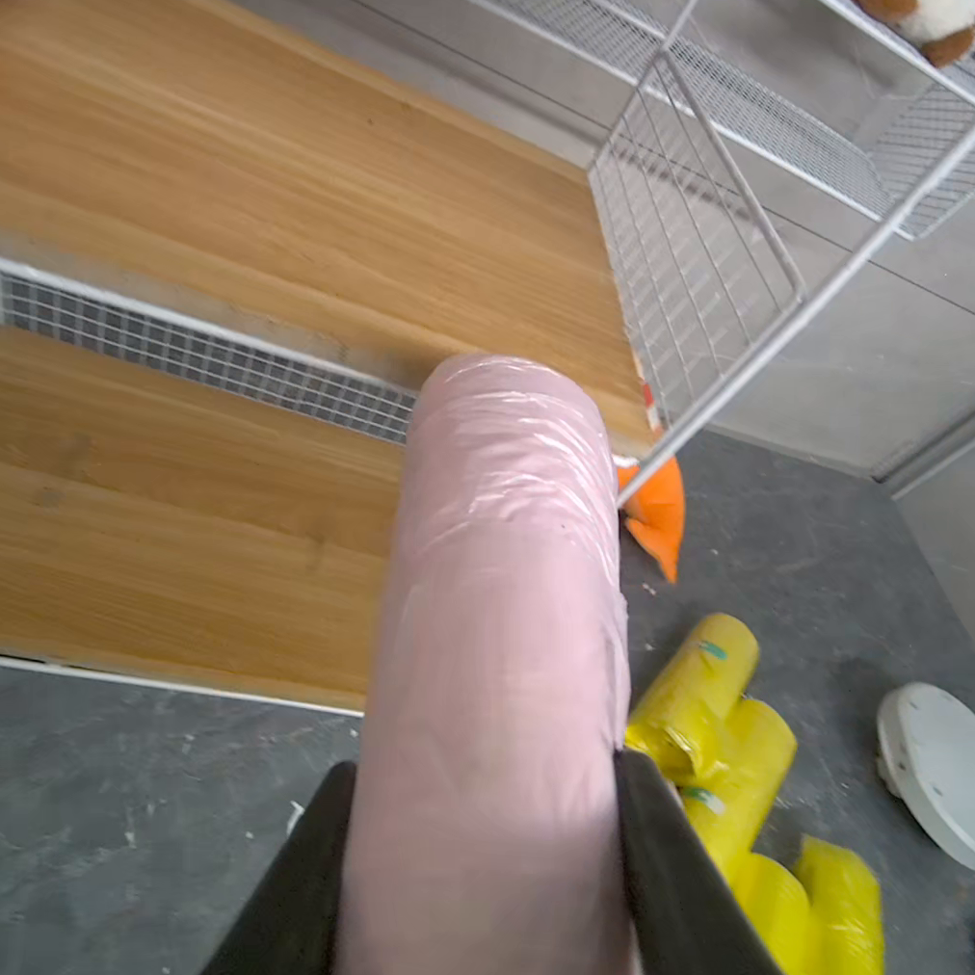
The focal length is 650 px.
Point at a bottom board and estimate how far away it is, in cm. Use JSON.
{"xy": [120, 519], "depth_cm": 37.5}
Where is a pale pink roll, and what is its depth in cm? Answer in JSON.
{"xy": [487, 925], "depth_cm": 6.6}
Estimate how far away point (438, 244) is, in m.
0.245
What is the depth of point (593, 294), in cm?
27.3
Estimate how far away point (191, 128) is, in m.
0.222
